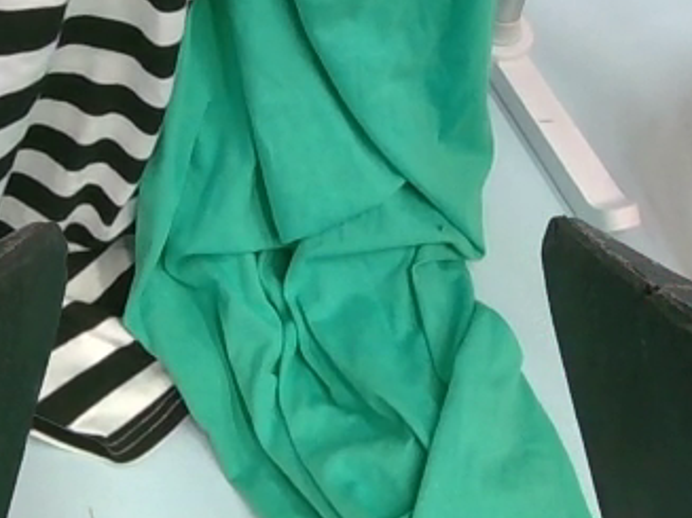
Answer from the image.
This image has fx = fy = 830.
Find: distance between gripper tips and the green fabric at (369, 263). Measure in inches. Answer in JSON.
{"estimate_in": 13.1}

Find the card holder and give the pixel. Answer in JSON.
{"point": null}

